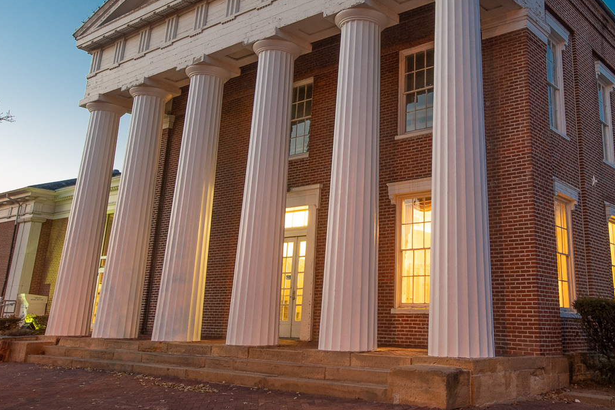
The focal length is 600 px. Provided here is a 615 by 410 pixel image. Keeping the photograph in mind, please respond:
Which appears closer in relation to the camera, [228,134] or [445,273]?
[445,273]

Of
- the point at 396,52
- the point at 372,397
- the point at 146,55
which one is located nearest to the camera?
the point at 372,397

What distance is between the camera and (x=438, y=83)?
10.2 m

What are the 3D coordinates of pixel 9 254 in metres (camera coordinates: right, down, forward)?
(-13.66, 2.09, 31.05)

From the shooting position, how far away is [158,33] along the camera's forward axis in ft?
56.9

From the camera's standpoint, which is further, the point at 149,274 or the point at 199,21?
the point at 149,274

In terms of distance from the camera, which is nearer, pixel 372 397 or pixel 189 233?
pixel 372 397

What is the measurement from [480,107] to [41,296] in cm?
2285

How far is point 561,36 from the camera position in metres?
13.5

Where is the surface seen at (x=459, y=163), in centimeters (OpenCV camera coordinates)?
(252, -69, 967)

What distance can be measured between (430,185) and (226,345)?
5.15 meters

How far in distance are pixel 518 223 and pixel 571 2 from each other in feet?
23.8

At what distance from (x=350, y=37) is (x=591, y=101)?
7.16m

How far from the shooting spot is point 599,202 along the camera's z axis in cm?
1393

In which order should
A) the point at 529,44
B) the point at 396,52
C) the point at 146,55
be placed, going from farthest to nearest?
the point at 146,55 → the point at 396,52 → the point at 529,44

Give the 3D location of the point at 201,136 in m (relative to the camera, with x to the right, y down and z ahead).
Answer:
(-2.53, -1.73, 15.16)

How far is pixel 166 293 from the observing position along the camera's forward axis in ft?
47.5

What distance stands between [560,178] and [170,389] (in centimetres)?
857

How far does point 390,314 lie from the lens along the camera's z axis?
42.2ft

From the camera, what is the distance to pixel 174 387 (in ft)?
36.2

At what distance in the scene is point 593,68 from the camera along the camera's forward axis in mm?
15088

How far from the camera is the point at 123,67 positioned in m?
18.1

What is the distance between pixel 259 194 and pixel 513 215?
206 inches
